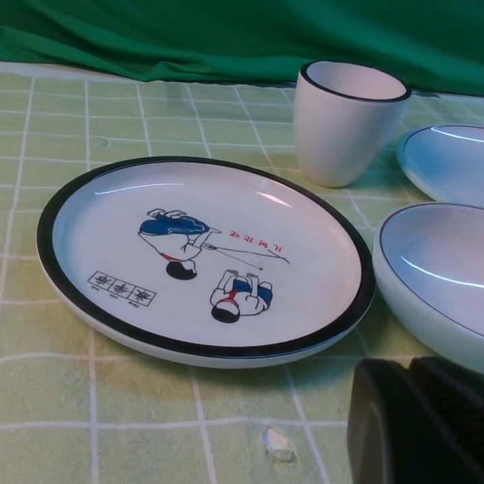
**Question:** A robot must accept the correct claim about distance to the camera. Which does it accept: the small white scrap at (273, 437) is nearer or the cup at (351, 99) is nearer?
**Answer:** The small white scrap is nearer.

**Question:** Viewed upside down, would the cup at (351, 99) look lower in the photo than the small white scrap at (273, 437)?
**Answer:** Yes.

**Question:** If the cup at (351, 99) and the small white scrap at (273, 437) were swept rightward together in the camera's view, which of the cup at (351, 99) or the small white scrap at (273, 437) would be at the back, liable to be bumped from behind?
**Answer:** The small white scrap.

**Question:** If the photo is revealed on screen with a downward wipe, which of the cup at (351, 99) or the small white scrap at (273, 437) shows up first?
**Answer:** The cup.

